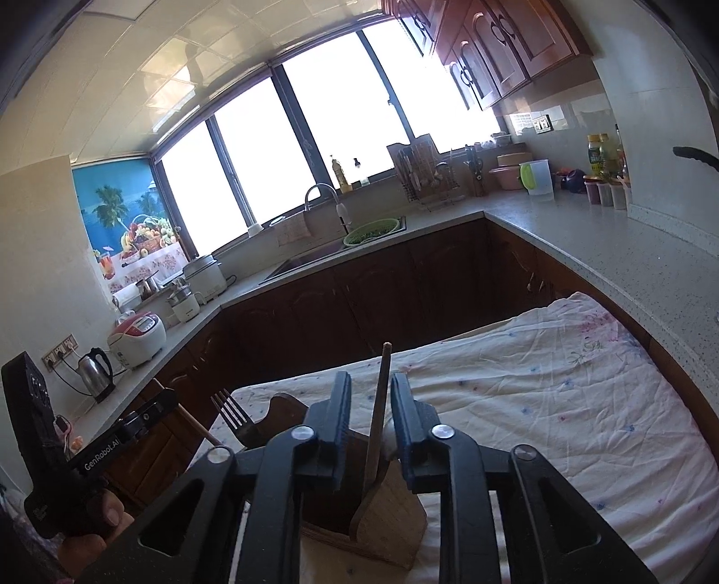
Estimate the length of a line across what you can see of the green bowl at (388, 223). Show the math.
Physical size ≈ 29.9 cm
Opposite edges: (343, 241), (399, 221)
Apparent size = √((399 − 343)² + (241 − 221)²) = 59 px
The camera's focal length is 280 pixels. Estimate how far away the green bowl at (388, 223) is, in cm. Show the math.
Distance from the camera = focal length × physical size / apparent size = 280 × 29.9 / 59 = 141.9 cm
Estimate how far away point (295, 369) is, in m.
1.533
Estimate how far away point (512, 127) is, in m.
1.335
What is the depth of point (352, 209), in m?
1.592
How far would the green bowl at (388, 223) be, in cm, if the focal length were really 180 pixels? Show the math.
Distance from the camera = focal length × physical size / apparent size = 180 × 29.9 / 59 = 91.2 cm
